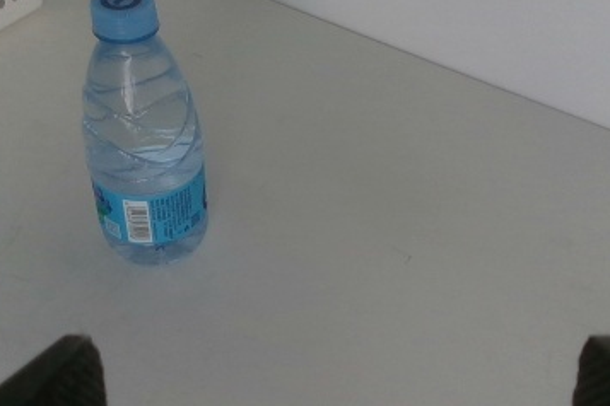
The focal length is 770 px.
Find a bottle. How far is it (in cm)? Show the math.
Pixel: (140, 121)
Edges: (85, 131), (197, 119)
Apparent span = sqrt((197 - 85)^2 + (131 - 119)^2) = 113 px
Real span: about 6.1 cm
Distance from the camera = focal length * real span / apparent span = 770 * 6.1 / 113 = 41.6 cm
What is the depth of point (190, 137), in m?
0.431
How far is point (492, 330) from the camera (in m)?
0.444
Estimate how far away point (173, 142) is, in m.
0.419
